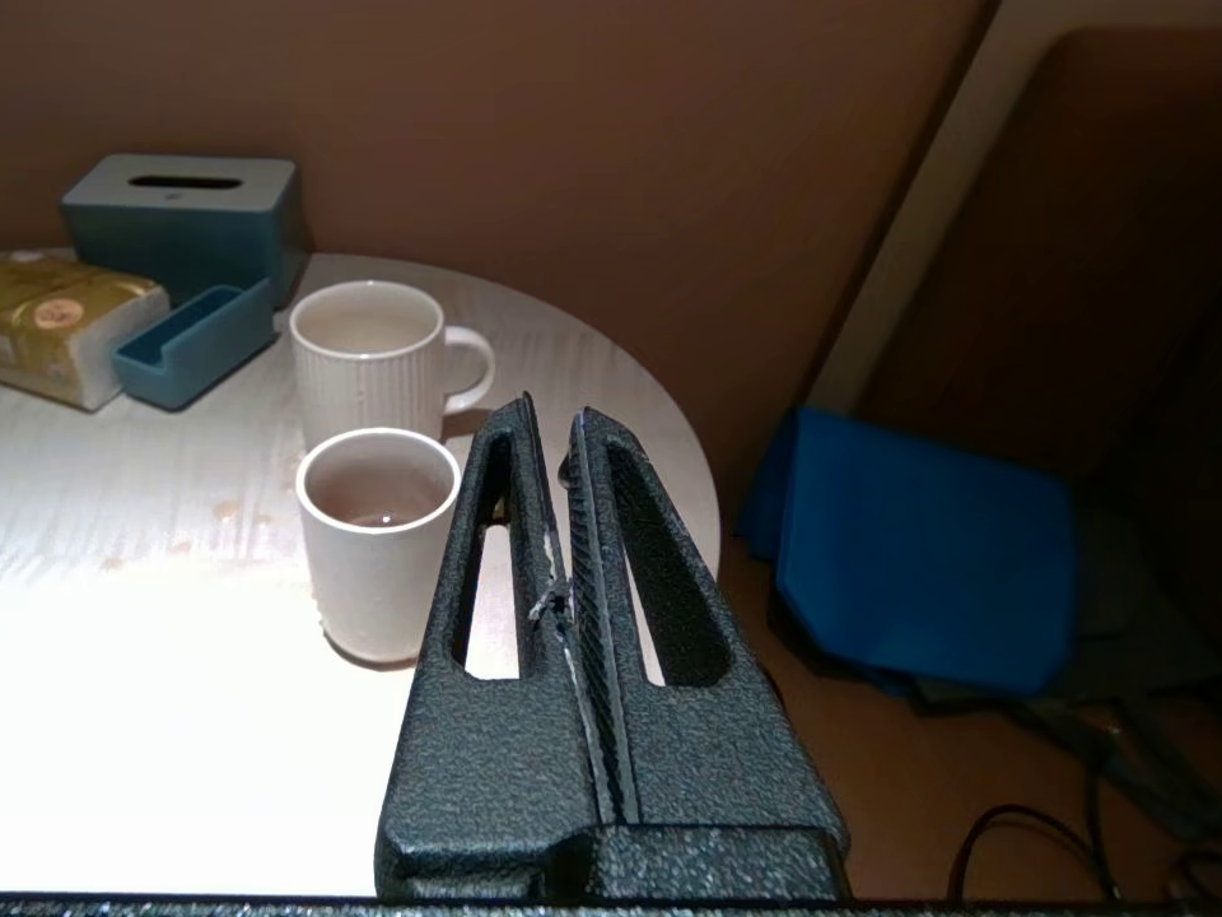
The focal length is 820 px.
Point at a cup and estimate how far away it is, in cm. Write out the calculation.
Position in the image: (378, 475)
Edges: (338, 647), (390, 428)
Apparent size = sqrt((390 - 338)**2 + (647 - 428)**2) = 225 px
Actual size ~ 11.1 cm
Distance = focal length * actual size / apparent size = 820 * 11.1 / 225 = 40.5 cm
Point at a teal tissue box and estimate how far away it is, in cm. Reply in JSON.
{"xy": [186, 220], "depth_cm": 63.4}
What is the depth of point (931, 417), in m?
0.85
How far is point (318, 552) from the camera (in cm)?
36.2
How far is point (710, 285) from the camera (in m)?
0.83
